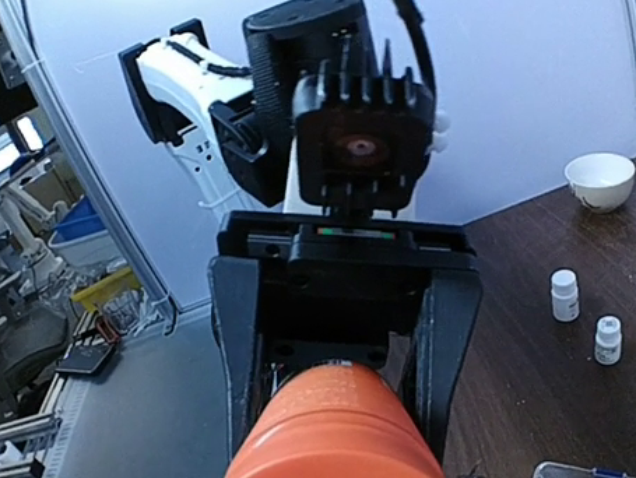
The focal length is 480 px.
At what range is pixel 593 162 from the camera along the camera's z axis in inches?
26.95

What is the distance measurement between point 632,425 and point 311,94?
0.46 meters

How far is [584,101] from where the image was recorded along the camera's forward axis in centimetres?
75.9

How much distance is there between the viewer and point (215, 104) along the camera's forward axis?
1.076 feet

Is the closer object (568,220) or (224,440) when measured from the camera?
(224,440)

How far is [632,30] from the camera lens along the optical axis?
0.70 metres

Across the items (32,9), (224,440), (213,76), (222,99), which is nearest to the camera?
(222,99)

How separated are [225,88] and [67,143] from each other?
50.2 cm

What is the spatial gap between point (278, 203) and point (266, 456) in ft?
0.75

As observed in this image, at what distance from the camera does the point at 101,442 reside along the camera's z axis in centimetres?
63.1

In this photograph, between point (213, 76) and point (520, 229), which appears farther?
point (520, 229)

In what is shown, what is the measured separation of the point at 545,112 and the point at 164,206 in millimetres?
690

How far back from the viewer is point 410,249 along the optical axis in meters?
0.17

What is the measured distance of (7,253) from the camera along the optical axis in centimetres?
363.0

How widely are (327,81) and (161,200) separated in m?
0.72

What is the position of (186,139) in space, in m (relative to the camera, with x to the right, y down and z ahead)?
(-0.144, -0.109, 0.499)

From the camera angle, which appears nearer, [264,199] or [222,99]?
[264,199]

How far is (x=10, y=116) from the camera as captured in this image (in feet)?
2.43

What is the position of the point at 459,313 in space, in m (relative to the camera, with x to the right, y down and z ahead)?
(0.048, 0.025, 0.155)

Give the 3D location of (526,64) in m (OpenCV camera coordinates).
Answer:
(0.355, -0.301, 0.725)

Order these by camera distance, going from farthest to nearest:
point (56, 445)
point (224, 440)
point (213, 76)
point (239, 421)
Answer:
point (56, 445) → point (224, 440) → point (213, 76) → point (239, 421)

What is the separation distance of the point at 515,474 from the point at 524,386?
110mm

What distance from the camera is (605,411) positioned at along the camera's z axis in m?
0.40
